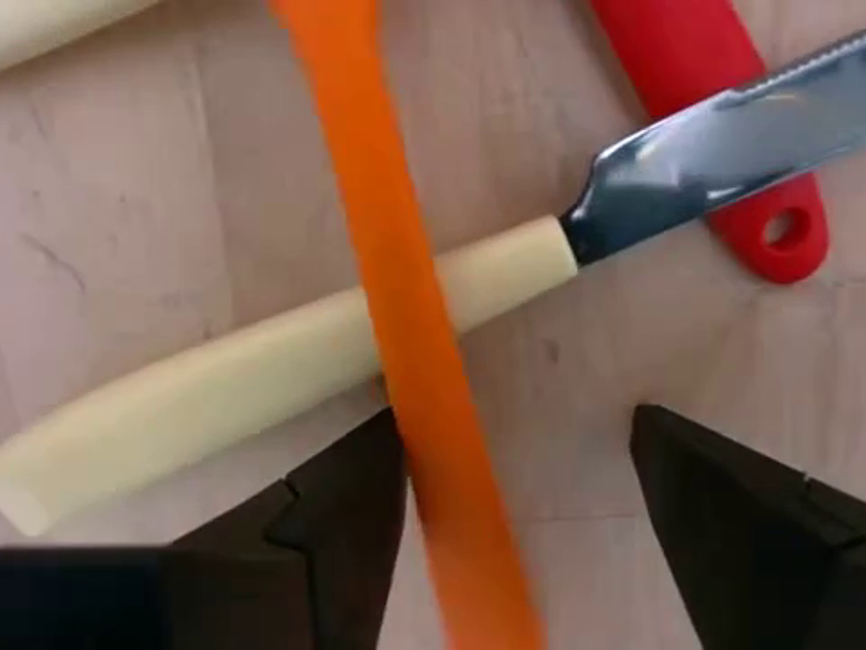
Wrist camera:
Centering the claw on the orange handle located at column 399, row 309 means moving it 0.02 m left and 0.03 m up.
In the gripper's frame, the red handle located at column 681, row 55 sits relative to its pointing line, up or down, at 0.06 m up.
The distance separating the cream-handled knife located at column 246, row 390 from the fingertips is 0.05 m.
